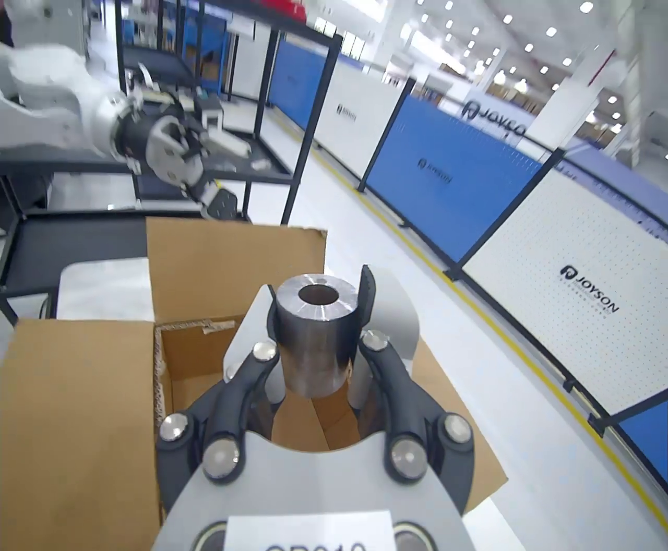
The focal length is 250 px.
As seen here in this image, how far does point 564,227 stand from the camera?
63.54 inches

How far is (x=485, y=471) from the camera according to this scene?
27.5cm

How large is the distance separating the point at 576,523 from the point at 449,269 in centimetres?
174.1

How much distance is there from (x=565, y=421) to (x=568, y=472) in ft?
1.159

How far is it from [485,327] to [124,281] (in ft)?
6.993

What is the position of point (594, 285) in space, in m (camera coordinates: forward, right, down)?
(1.531, 1.761, 0.063)

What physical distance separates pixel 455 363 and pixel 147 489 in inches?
65.11

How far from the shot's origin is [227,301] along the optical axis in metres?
0.319

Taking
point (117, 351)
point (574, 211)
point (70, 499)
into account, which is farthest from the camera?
point (574, 211)

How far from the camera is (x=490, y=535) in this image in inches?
14.72

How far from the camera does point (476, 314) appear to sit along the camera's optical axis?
1932 millimetres

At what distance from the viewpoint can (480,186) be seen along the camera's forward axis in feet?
6.417

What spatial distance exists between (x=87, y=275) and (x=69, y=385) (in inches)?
14.02

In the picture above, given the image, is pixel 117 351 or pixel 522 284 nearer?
pixel 117 351

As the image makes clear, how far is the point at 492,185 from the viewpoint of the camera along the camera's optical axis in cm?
189.2

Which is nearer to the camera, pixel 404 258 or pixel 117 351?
pixel 117 351

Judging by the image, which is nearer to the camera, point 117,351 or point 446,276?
point 117,351

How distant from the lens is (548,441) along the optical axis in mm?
1330

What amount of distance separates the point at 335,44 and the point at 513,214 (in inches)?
75.88

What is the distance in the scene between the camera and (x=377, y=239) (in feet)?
7.200

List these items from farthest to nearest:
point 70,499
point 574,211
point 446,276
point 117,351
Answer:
point 446,276
point 574,211
point 117,351
point 70,499

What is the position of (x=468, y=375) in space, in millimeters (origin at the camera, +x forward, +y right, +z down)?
(1477, 844, 601)

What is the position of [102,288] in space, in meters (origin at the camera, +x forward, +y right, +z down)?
(0.462, -0.420, 0.025)
